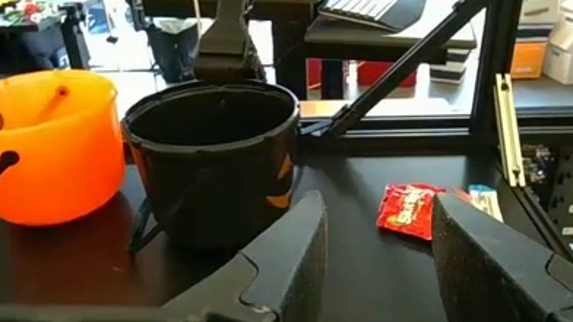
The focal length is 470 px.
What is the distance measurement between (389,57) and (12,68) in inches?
82.23

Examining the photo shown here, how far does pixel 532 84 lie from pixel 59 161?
3.22 metres

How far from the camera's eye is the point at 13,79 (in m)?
0.60

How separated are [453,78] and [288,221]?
331.0cm

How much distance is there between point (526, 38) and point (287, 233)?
344.0 centimetres

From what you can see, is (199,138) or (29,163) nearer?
(29,163)

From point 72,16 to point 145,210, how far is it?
1.75m

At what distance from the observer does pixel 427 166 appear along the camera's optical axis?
62.5 cm

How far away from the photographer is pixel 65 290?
18.41 inches

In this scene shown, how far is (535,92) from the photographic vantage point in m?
2.93

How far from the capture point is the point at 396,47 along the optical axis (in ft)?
3.04

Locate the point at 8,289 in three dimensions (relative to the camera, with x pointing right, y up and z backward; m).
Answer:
(-0.264, -0.121, -0.475)

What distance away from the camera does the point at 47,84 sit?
61.7 centimetres

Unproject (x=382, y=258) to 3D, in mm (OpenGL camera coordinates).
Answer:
(97, -98, -479)

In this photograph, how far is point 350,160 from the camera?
646 millimetres

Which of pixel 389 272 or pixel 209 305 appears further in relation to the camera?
pixel 389 272

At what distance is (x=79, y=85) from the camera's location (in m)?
0.61

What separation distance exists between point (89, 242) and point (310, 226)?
1.622ft

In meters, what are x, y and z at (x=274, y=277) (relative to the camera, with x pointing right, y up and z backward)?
(-0.002, -0.017, -0.069)

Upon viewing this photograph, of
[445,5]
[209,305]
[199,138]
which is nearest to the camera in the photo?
[209,305]

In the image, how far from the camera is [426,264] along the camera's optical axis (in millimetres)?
466

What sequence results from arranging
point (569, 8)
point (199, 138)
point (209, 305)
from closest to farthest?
1. point (209, 305)
2. point (199, 138)
3. point (569, 8)

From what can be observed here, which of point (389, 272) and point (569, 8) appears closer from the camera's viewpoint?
point (389, 272)
